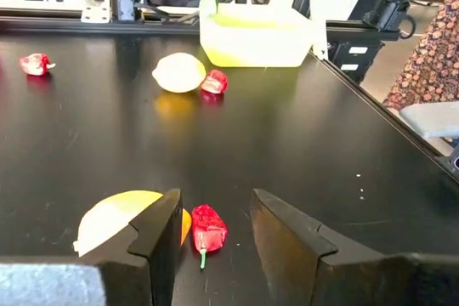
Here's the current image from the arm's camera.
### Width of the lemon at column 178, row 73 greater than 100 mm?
No.

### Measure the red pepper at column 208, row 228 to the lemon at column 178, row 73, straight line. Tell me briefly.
227 mm

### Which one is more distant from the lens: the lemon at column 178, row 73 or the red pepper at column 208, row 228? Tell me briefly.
The lemon, I'd say.

